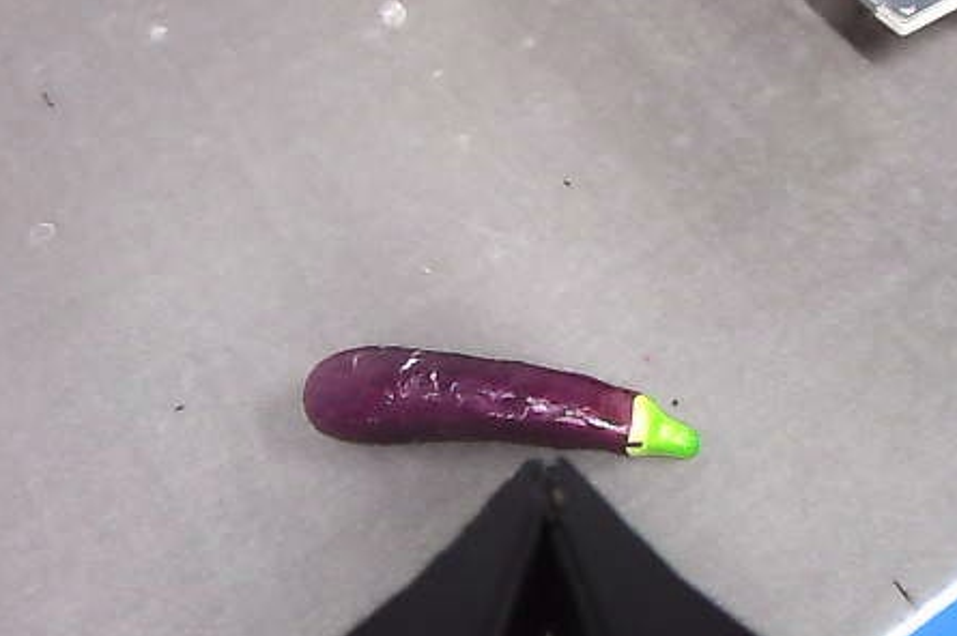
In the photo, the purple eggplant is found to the left of the gripper.
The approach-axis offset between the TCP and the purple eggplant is 25.4 cm.
